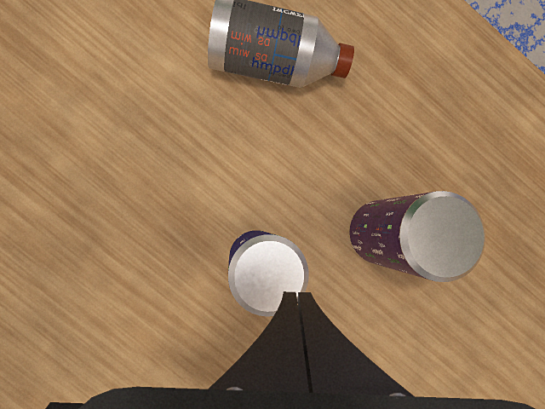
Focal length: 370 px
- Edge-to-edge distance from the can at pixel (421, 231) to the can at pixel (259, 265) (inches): 2.8
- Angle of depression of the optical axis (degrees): 83
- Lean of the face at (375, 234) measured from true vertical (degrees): 0
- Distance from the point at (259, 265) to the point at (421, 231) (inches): 4.7
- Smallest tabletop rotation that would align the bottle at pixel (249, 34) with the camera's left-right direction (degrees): 10
